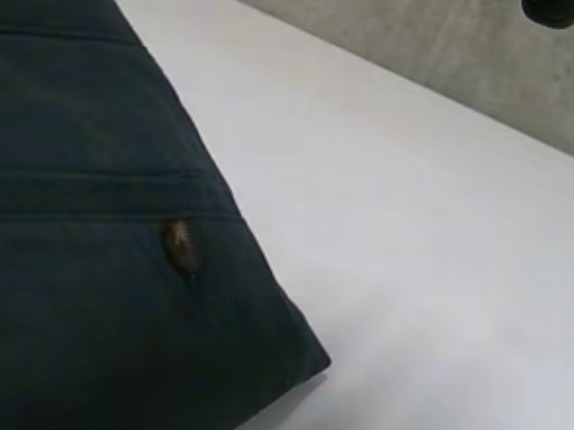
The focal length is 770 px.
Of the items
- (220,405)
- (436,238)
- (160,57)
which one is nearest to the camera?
(220,405)

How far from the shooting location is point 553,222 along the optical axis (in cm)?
52.5

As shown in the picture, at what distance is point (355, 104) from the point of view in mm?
620

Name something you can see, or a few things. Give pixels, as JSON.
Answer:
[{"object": "button", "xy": [179, 246]}]

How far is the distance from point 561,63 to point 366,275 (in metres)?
0.38

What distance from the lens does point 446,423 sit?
0.999 ft

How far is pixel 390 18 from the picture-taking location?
28.75 inches

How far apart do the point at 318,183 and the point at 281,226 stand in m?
0.07

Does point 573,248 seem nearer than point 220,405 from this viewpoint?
No

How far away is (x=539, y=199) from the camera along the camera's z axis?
55.5cm

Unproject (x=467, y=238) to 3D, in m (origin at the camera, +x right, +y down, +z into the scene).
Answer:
(0.105, 0.013, 0.459)

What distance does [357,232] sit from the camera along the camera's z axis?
0.42 meters

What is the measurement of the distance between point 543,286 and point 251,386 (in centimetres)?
22.8

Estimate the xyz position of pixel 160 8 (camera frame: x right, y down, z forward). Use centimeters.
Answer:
(-11.6, -18.9, 69.3)

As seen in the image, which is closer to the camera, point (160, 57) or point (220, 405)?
point (220, 405)

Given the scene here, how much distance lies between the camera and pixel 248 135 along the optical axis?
19.52 inches

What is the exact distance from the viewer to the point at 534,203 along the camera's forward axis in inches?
21.41

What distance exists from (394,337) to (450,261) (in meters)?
0.10
